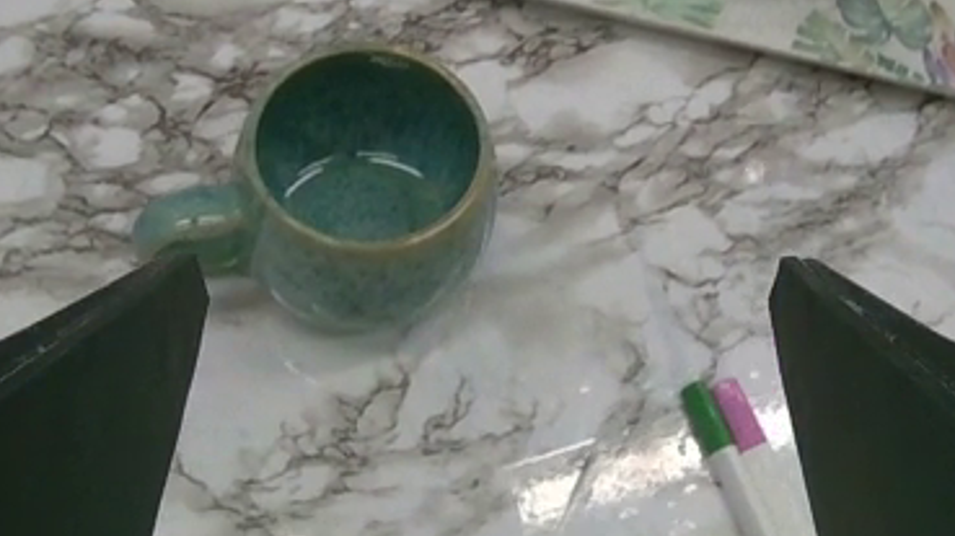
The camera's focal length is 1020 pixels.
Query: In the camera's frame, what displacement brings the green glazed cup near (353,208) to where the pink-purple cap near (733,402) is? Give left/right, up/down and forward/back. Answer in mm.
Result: Right: 165 millimeters, down: 83 millimeters, back: 12 millimeters.
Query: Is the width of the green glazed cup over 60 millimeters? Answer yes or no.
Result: Yes.
